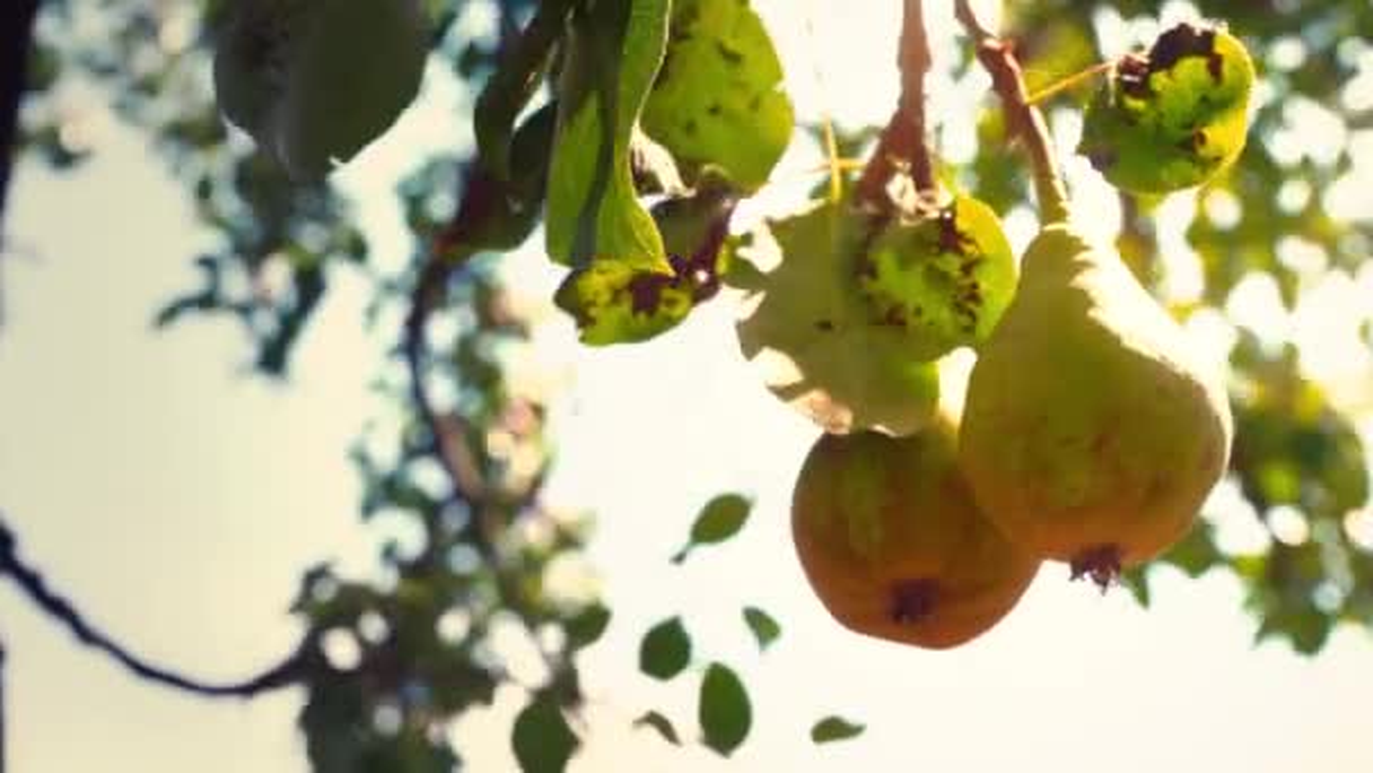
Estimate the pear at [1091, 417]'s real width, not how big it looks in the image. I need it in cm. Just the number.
6.2
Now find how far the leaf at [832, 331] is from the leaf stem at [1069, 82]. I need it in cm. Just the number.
9.3
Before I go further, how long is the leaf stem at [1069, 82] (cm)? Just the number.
2.5
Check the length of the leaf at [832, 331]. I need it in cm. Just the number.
6.1
